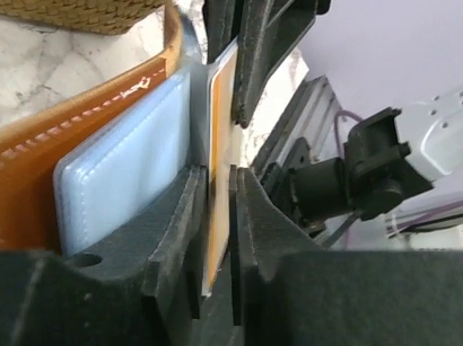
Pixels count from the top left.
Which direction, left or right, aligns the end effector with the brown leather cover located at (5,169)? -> I'm going with left.
